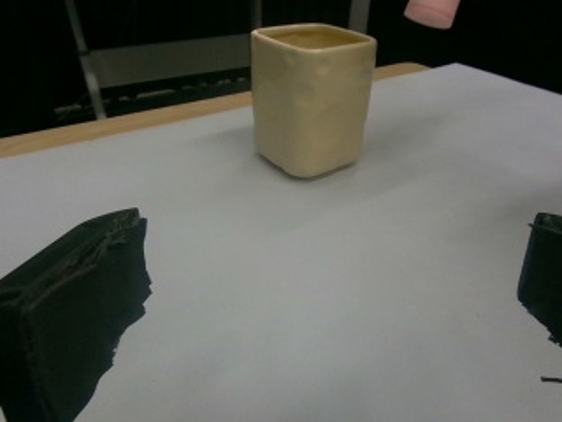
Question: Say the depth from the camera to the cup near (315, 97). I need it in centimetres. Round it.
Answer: about 29cm

